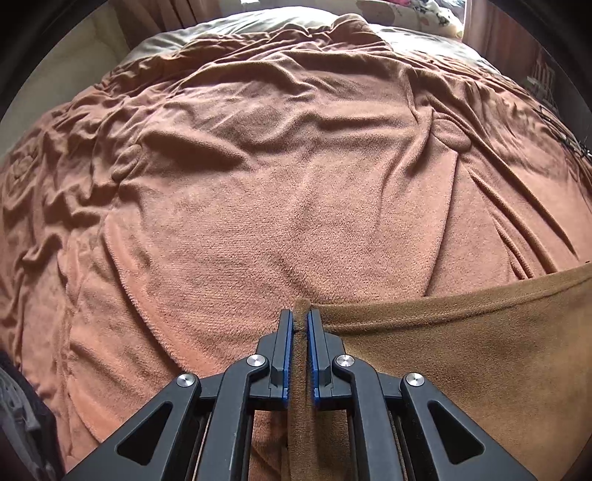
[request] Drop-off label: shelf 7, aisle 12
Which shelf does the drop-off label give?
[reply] The label gives shelf 7.
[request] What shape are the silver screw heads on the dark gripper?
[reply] The silver screw heads are round.
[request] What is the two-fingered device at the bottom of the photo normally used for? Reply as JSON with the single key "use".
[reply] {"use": "gripping and holding objects"}
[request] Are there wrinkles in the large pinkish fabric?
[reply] Yes, the pinkish fabric is wrinkled.
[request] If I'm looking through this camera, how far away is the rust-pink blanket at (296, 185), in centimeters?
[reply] about 17.0 cm
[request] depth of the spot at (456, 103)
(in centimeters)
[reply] about 18.8 cm
